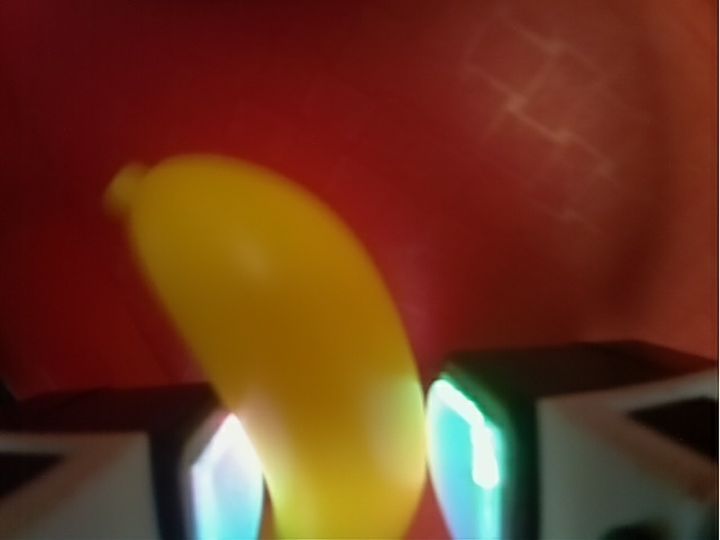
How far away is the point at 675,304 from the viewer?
64mm

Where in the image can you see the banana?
(282, 350)

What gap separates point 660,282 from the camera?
0.065 metres
